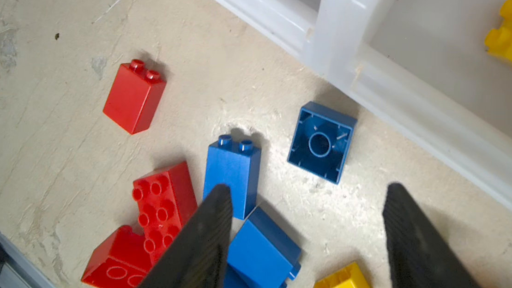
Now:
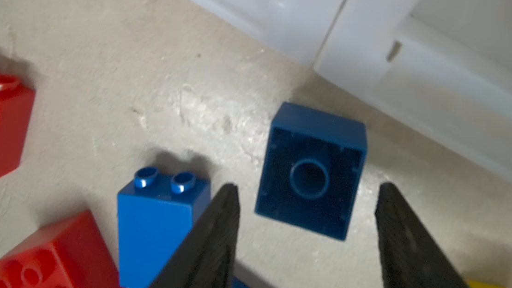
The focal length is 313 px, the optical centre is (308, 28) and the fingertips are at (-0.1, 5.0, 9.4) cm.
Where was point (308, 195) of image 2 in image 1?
[318, 155]
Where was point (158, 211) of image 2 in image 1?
[230, 159]
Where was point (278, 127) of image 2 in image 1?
[305, 110]
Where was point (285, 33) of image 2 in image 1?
[311, 59]
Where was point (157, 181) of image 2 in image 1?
[231, 143]
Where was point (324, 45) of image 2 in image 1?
[330, 67]
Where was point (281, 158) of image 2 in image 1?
[304, 131]
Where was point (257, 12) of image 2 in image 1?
[299, 46]
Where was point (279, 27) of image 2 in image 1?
[309, 55]
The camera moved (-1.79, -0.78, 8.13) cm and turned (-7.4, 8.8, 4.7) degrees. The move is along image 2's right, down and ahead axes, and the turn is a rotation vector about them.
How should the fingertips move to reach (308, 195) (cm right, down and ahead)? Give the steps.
In image 1: (318, 155)
Lens distortion: small
Corrected for the turn = (318, 155) rotated by (7.4, -8.8, -4.7) degrees = (279, 111)
Shift in y = 111 - 195 = -84 px
Pixels from centre = 111 - 28 = 83 px
Depth = (focal length × move down - pixels from centre × move ahead) / shift = (313 × (-0.78) - 83 × 8.13) / (-84) = (-244.14 - 674.79) / (-84) = -918.93 / (-84) = 10.9 cm
Right of the camera ≈ 0.0 cm
Down from the camera ≈ 5.5 cm
From the fingertips = (right, down, depth) - fingertips = (0.0, 5.5, 10.9) - (-0.1, 5.0, 9.4) = (0.1, 0.5, 1.5) cm
Would the fingertips close on that exact spot? maybe
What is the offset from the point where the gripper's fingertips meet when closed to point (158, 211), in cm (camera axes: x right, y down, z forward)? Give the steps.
In image 1: (230, 159)
Lens distortion: small
Corrected for the turn = (230, 159) rotated by (7.4, -8.8, -4.7) degrees = (191, 126)
Shift in y = 126 - 211 = -85 px
Pixels from centre = 126 - 28 = 98 px
Depth = (focal length × move down - pixels from centre × move ahead) / shift = (313 × (-0.78) - 98 × 8.13) / (-85) = (-244.14 - 796.74) / (-85) = -1040.88 / (-85) = 12.2 cm
Right of the camera ≈ -5.9 cm
Down from the camera ≈ 6.7 cm
From the fingertips = (right, down, depth) - fingertips = (-5.9, 6.7, 12.2) - (-0.1, 5.0, 9.4) = (-5.8, 1.7, 2.8) cm
Would the fingertips close on that exact spot? no
